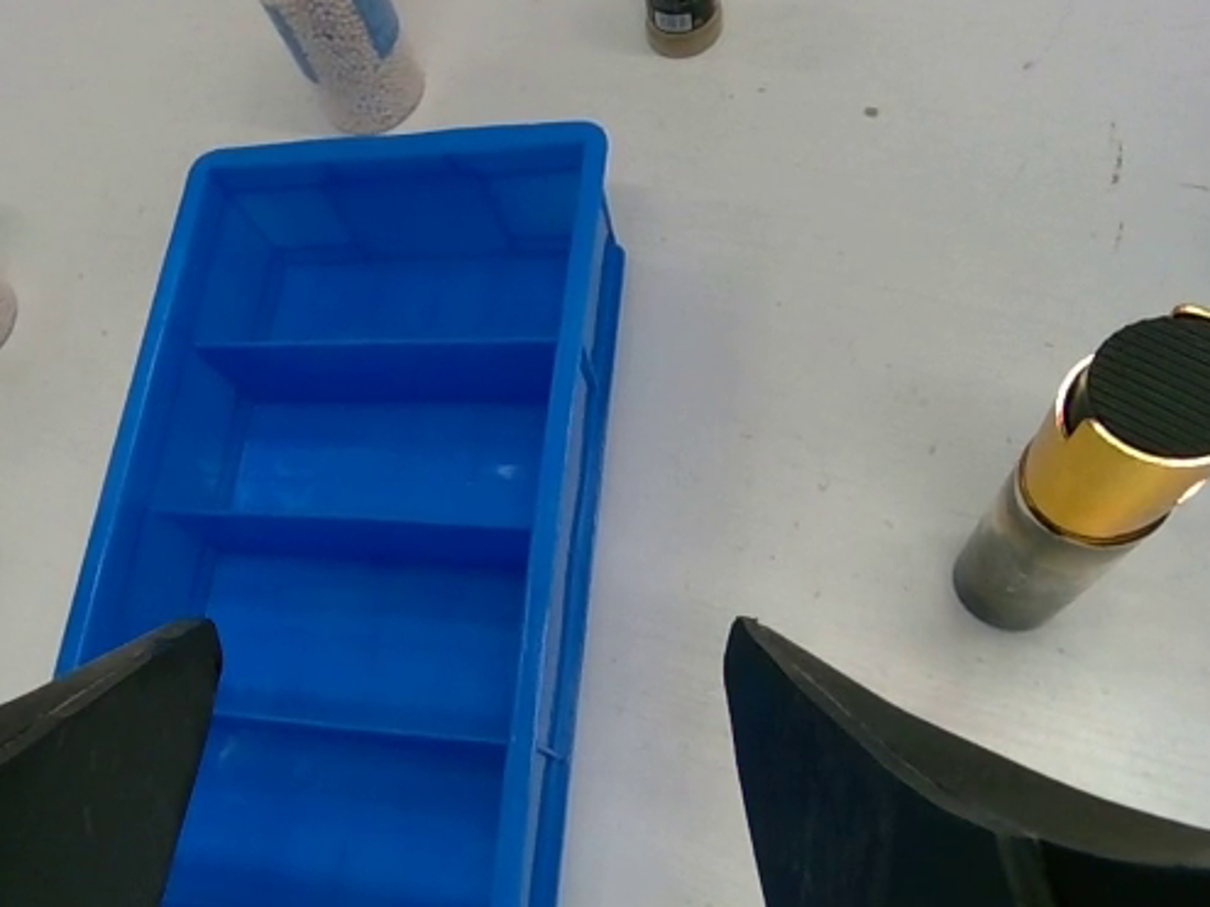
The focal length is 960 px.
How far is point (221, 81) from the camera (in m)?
0.58
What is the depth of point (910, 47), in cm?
47.1
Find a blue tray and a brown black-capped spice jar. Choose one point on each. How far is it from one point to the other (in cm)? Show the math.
Blue tray: pixel (353, 475), depth ~ 46.6 cm
Brown black-capped spice jar: pixel (685, 18), depth ~ 48.5 cm
Offset across the image ~ 28.7 cm
Depth offset = 48.5 - 46.6 = 1.9 cm
Total distance = sqrt(offset across the image**2 + depth offset**2) = sqrt(28.7**2 + 1.9**2) = 28.8 cm
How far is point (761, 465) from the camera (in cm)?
42.2
